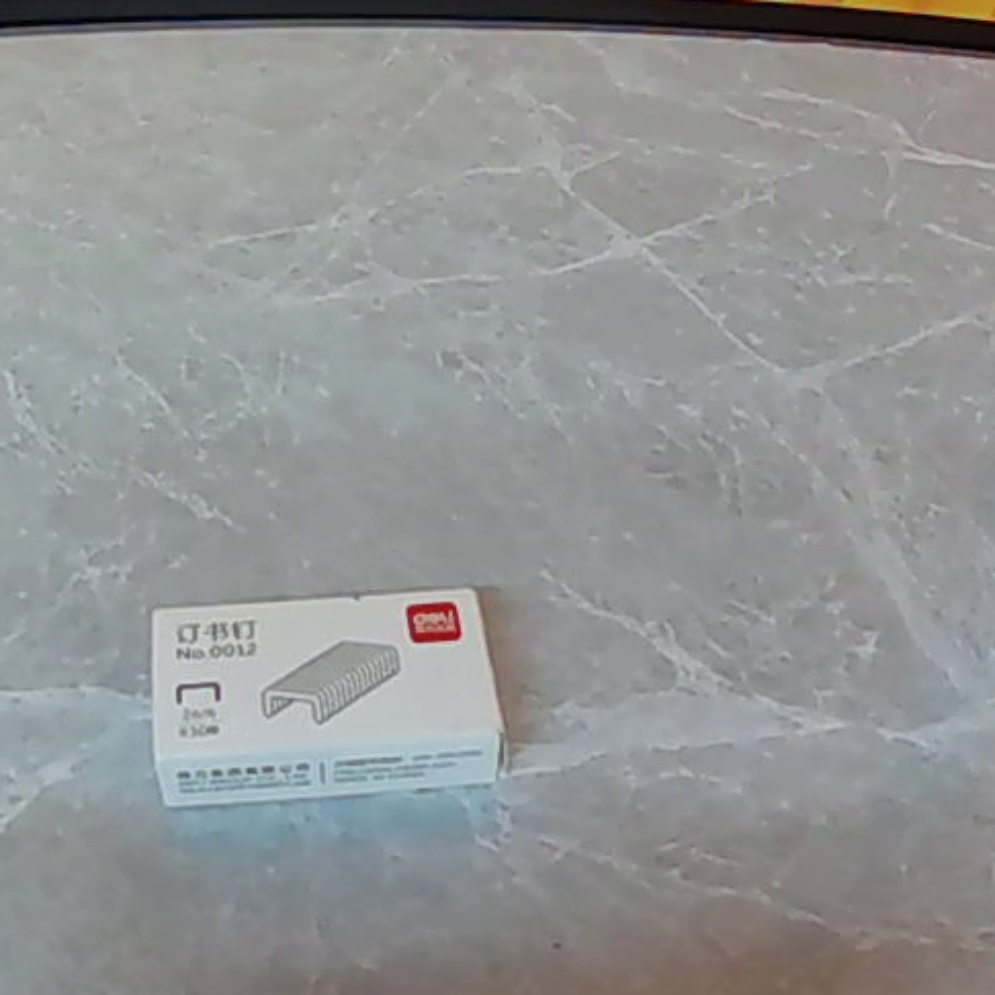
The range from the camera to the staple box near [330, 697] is 21 cm.
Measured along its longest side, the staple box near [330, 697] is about 5 cm.
